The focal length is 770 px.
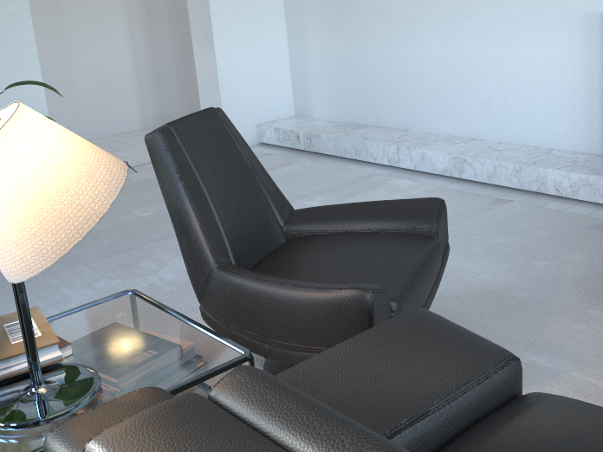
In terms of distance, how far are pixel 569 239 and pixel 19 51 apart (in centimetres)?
335

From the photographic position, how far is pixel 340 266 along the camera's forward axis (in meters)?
2.30

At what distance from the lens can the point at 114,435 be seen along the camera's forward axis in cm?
111

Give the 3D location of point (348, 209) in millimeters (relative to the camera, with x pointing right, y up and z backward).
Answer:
(163, 59, -2646)

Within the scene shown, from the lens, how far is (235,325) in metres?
2.17

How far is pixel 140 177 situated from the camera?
5.18 metres

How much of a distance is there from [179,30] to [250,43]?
1634 millimetres

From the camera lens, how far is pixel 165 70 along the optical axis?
7.03m

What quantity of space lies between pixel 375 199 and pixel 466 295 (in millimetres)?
1370

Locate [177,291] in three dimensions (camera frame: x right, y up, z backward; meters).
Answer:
(-0.51, -0.27, -3.21)

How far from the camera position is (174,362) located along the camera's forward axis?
1741 mm

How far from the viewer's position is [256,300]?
209cm

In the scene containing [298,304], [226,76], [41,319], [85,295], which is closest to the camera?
[41,319]

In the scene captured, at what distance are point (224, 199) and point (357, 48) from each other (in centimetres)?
317

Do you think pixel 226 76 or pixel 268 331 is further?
pixel 226 76

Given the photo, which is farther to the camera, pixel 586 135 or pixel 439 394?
pixel 586 135

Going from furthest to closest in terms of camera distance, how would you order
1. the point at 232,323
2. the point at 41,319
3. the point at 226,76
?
the point at 226,76
the point at 232,323
the point at 41,319

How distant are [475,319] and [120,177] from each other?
156 cm

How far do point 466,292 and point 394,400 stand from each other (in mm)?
1475

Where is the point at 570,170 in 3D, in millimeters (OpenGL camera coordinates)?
(1356, 280, -3807)

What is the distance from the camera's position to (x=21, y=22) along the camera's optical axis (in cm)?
462

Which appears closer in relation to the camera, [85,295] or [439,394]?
[439,394]

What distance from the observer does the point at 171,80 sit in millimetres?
7093
